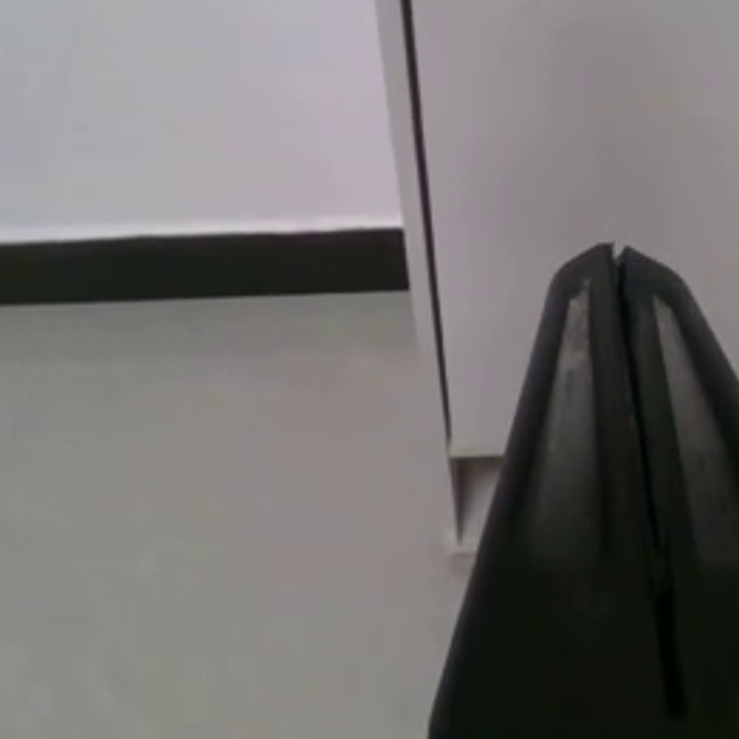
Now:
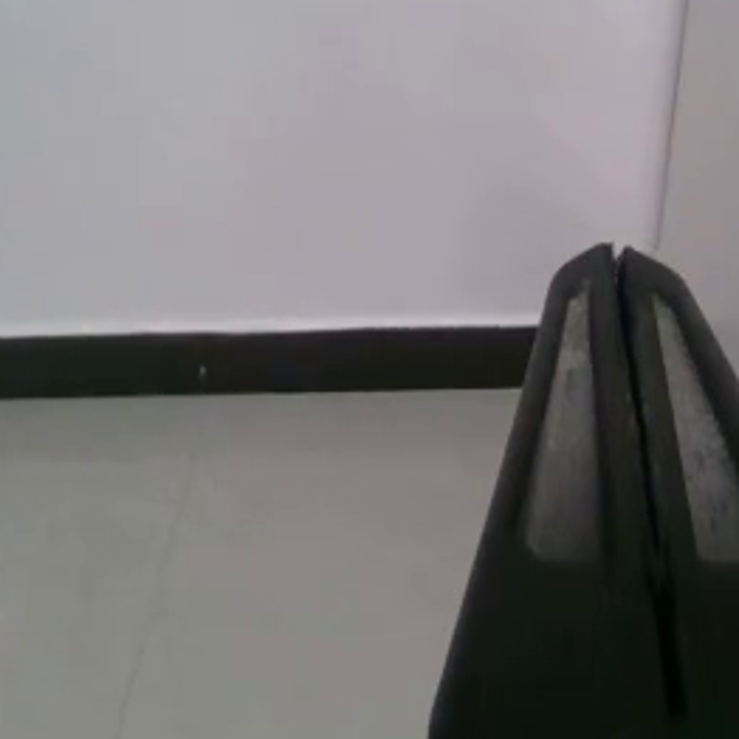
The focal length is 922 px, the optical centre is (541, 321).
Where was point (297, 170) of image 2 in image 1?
[12, 59]
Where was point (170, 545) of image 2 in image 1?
out of view
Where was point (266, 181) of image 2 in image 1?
out of view
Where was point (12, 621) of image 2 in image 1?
out of view
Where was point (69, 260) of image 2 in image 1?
out of view
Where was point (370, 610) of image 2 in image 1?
[118, 534]
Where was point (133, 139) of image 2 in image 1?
out of view
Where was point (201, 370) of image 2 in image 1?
out of view
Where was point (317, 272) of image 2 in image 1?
[65, 172]
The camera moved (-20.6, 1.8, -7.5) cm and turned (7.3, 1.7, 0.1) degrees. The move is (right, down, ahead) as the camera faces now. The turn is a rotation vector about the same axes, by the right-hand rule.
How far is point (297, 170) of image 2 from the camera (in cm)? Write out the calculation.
In image 1: (12, 59)
Lens distortion: small
Without the rotation = (12, 59) rotated by (-7.3, -1.7, -0.1) degrees = (-10, 180)
Disparity in x = -10 - 297 = -307 px
Pixels from centre = -10 - 541 = -551 px
Depth = (focal length * move right - pixels from centre * move ahead) / disparity = (922 * (-20.6) - (-551) * (-7.5)) / (-307) = (-18993.2 - 4132.5) / (-307) = -23125.7 / (-307) = 75.3 cm
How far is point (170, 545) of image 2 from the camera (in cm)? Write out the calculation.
In image 1: out of view, so can't triangulate
Depth by eye: about 76.8 cm
